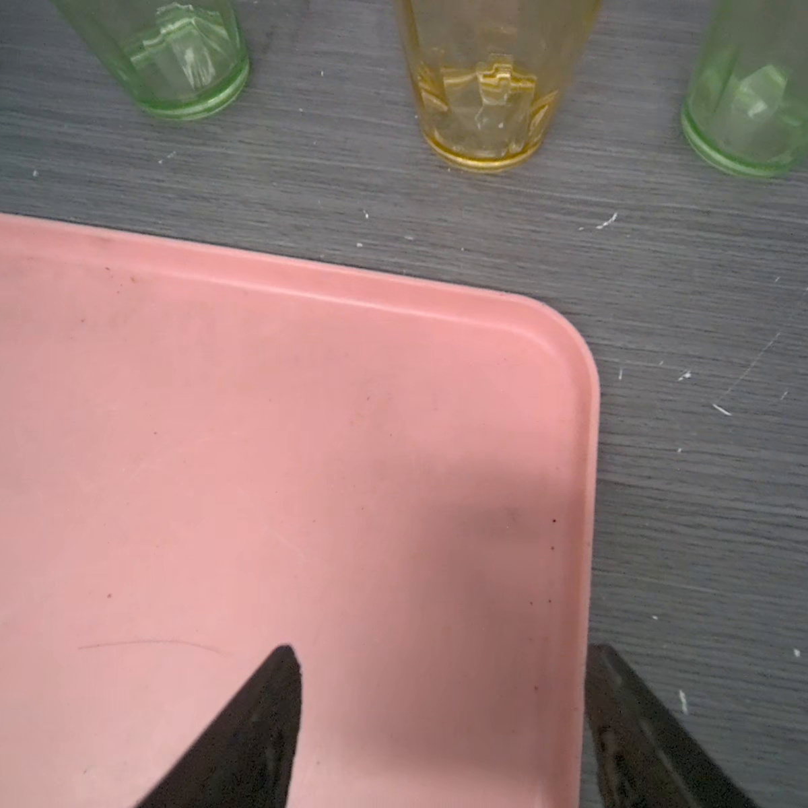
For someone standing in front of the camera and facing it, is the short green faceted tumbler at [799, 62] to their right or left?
left
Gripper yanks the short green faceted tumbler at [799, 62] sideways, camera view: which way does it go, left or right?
left
